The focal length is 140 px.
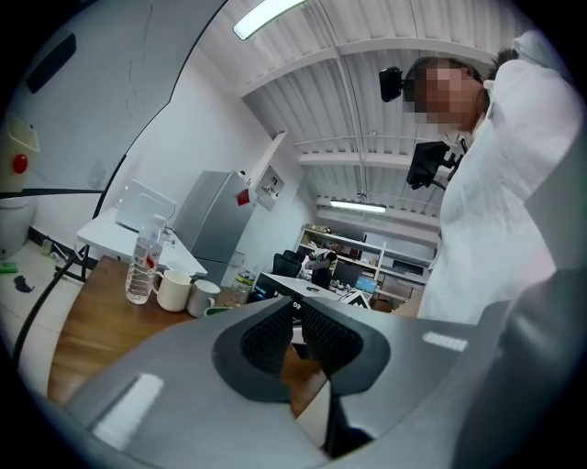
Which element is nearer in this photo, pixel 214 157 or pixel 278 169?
pixel 214 157

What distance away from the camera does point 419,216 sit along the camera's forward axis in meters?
2.594

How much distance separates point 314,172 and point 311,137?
911 mm

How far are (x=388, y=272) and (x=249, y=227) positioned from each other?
10.094 feet

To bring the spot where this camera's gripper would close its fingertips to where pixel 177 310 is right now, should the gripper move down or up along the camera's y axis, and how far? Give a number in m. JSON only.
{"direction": "down", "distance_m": 0.172}

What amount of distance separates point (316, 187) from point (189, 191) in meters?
2.978

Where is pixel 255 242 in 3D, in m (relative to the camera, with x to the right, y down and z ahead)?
(-0.665, 0.195, 2.281)

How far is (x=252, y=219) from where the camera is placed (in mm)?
2126

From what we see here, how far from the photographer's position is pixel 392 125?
1342mm

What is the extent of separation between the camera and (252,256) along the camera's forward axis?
2.294 metres

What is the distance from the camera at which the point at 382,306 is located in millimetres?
2479

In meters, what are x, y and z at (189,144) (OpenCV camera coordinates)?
(-1.220, -1.004, 1.218)

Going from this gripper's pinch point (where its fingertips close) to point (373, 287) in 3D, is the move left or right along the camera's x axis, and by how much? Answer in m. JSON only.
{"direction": "right", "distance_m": 1.400}

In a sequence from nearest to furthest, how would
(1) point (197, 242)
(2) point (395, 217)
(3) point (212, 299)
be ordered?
(3) point (212, 299)
(1) point (197, 242)
(2) point (395, 217)

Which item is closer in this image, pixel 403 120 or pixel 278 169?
pixel 403 120

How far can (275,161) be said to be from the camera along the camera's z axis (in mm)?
2256

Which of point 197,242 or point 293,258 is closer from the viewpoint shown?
point 197,242

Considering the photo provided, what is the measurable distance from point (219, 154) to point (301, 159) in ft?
5.390

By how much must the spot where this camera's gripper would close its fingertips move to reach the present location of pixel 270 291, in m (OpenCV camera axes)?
(-0.108, 0.193, 0.417)

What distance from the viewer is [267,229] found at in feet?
8.103

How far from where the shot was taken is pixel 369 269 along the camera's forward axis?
2773mm

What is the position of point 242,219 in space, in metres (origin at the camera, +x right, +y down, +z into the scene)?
(-0.572, -0.125, 1.459)

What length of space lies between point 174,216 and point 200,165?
680 mm

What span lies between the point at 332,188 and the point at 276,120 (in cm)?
200.2

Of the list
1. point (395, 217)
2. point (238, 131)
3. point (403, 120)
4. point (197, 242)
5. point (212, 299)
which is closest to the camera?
point (212, 299)

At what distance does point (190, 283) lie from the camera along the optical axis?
1.042 ft

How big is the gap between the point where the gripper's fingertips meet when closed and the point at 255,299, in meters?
0.494
